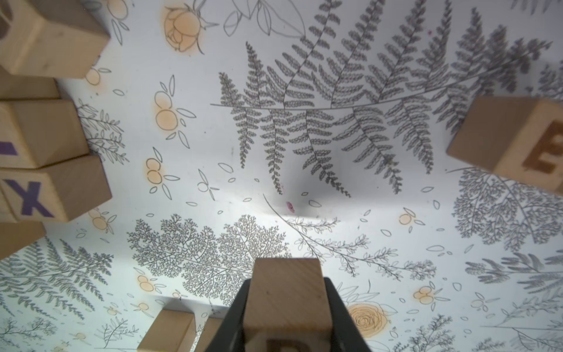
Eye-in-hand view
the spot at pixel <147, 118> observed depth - 114 mm
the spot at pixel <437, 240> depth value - 131 mm
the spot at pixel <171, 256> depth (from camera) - 150 mm
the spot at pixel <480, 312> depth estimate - 150 mm
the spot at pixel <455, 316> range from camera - 153 mm
